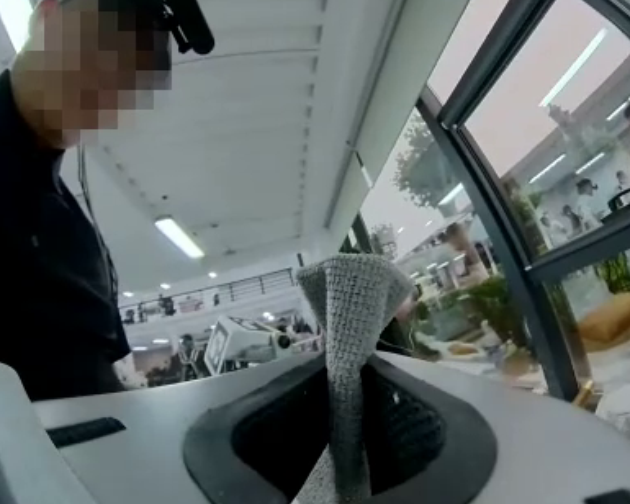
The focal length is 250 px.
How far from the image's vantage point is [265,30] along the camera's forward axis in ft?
4.139

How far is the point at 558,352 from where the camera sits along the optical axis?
2.343 ft

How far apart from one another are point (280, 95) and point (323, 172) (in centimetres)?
87.3

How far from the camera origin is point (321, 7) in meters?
1.175

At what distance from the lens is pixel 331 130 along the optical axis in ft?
6.123

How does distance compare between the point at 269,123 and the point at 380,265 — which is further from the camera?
the point at 269,123

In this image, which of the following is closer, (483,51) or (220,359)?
(220,359)

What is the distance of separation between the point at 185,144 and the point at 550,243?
2589mm

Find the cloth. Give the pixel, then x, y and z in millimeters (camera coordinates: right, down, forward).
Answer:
[352,321], at (14, 26, 91)

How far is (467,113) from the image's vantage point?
914mm

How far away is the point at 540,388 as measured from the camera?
0.852m

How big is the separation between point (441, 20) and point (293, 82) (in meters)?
1.234

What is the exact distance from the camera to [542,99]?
0.568 metres

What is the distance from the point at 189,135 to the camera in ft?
6.226

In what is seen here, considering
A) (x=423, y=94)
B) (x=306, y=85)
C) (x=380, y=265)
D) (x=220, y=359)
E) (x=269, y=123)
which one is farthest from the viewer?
(x=269, y=123)

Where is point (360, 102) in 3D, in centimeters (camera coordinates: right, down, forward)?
(32.0, -111.1, 162.4)

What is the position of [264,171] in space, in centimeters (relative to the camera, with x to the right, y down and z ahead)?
(-56.5, -87.4, 261.2)

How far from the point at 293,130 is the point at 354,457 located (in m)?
2.434
